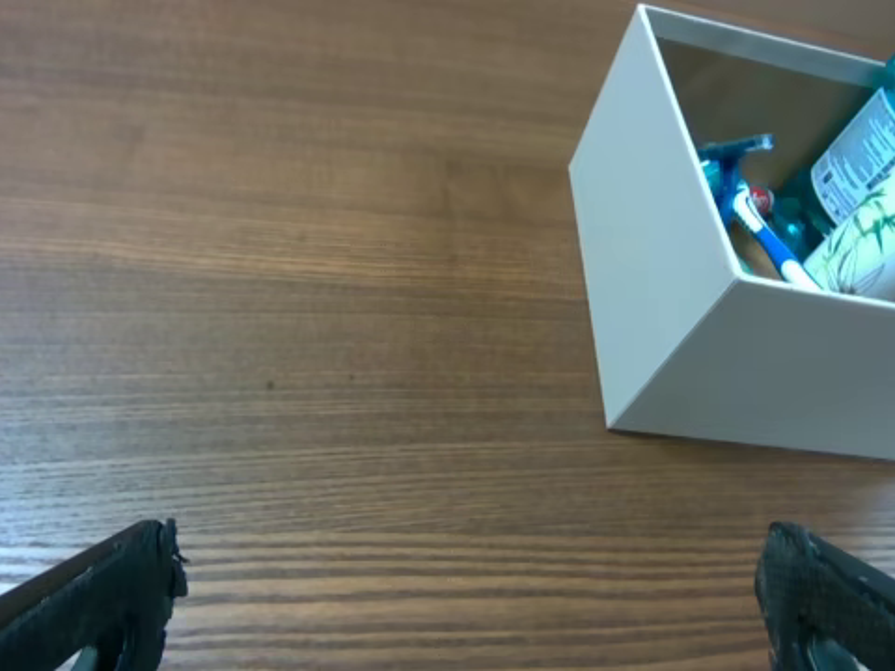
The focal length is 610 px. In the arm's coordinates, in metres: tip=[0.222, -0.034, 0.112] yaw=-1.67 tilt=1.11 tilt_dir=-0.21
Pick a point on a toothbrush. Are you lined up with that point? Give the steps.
Toothbrush: pixel (750, 217)
Where the gripper would land if lowered straight down: below the image
Error right in the image ~ 0.151 m
Error up in the image ~ 0.188 m
Image right, in the arm's axes = (cos(yaw), sin(yaw)) = (cos(-1.67), sin(-1.67)) = (-0.099, -0.995)
Image up, in the arm's axes = (-sin(yaw), cos(yaw)) = (0.995, -0.099)
Move = error right * image right + error up * image up = 0.151 * (-0.099, -0.995) + 0.188 * (0.995, -0.099) = (0.172, -0.169) m
Goal = tip + move = (0.222, -0.034) + (0.172, -0.169) = (0.394, -0.203) m
Length of the move = sqrt(0.172**2 + (-0.169)**2) = 0.241 m
Lined up (within 0.02 m)? 0.241 >= 0.02, so no
